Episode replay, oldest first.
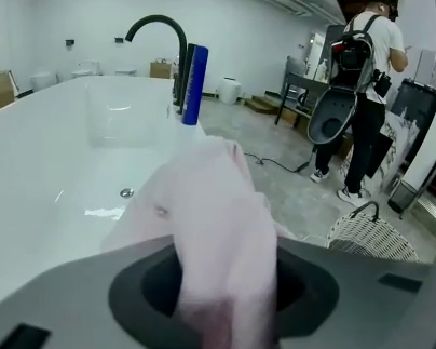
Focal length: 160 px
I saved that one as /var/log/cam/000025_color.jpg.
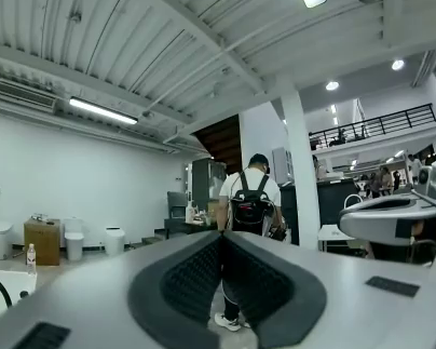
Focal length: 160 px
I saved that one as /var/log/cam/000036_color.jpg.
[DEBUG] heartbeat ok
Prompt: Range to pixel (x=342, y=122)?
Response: approx. 6.51 m

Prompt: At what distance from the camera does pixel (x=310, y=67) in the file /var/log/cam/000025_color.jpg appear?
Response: approx. 3.45 m

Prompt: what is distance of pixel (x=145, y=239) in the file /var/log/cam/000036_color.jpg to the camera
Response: approx. 3.71 m

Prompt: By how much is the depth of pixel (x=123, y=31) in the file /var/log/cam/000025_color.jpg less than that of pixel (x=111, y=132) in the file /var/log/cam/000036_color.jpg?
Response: 0.97 m

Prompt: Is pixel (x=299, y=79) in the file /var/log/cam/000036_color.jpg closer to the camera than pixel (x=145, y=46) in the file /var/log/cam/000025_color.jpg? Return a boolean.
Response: true

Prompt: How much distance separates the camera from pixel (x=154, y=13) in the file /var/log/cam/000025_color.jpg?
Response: approx. 2.13 m

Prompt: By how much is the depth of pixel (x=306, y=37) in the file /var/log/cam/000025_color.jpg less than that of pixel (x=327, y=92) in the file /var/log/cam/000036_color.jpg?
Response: 2.30 m

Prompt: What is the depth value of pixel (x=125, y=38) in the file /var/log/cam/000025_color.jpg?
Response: approx. 0.37 m

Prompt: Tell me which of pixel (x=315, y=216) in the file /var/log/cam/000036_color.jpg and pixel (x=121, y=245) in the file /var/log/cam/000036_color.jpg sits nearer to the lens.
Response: pixel (x=315, y=216) in the file /var/log/cam/000036_color.jpg

